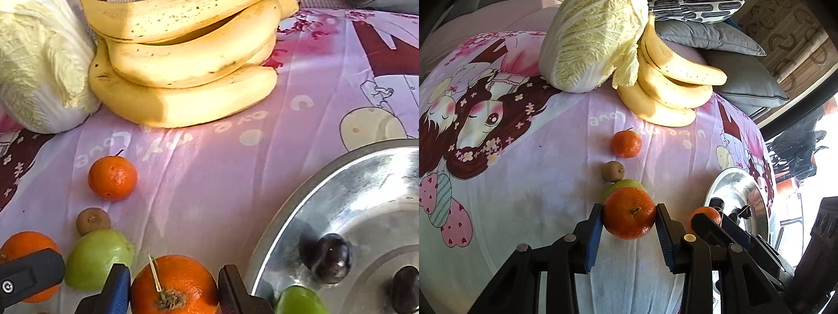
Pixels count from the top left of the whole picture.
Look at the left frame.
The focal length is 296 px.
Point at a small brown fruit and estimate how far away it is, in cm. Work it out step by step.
Pixel: (93, 221)
Opposite edges: (75, 224), (109, 215)
Size in pixels = √((109 − 75)² + (224 − 215)²) = 35 px
Real size ≈ 2.6 cm
Distance = focal length × real size / size in pixels = 296 × 2.6 / 35 = 22.0 cm
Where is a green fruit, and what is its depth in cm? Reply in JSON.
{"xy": [305, 312], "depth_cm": 12.8}
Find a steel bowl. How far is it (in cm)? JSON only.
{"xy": [382, 155], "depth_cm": 15.0}
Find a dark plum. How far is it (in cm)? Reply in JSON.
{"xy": [329, 257], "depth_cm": 14.2}
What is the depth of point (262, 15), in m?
0.207
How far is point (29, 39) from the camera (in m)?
0.189
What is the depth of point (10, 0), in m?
0.164
